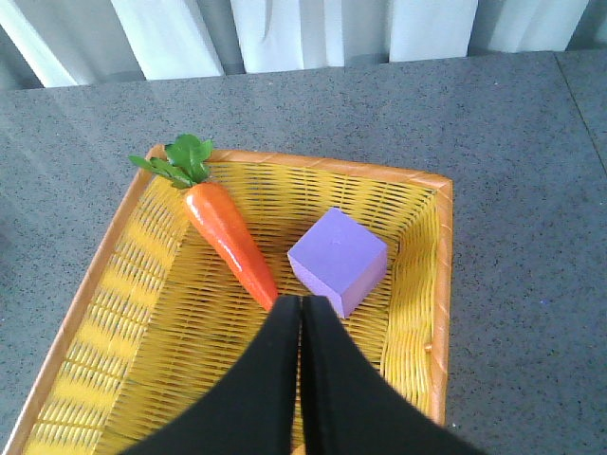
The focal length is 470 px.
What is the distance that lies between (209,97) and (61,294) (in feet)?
0.93

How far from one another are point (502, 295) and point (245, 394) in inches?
15.96

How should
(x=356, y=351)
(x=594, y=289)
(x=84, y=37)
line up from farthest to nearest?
(x=84, y=37)
(x=594, y=289)
(x=356, y=351)

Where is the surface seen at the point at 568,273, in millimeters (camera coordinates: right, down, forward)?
(245, 52, 430)

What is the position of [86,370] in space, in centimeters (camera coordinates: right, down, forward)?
(-16.8, 12.1, 37.2)

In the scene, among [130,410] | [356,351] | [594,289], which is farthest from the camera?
[594,289]

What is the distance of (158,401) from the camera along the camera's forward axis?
1.298 feet

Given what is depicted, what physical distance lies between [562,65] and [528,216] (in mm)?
221

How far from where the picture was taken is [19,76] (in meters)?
0.63

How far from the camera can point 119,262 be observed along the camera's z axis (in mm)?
405

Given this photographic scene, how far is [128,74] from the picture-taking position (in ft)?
2.05

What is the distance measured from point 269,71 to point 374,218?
26.0cm

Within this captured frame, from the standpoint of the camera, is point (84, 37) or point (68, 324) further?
point (84, 37)

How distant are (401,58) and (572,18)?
0.637ft

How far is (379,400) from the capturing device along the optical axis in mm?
70

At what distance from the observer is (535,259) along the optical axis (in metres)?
0.44

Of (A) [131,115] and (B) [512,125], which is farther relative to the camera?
(A) [131,115]

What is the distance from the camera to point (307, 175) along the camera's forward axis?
1.438ft

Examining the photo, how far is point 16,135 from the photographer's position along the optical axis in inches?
22.69

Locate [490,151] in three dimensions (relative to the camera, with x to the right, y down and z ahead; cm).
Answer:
(20.5, -7.0, 50.5)

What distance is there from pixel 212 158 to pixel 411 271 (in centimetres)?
21.1

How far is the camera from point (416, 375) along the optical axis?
1.146 ft

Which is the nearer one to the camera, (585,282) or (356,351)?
(356,351)
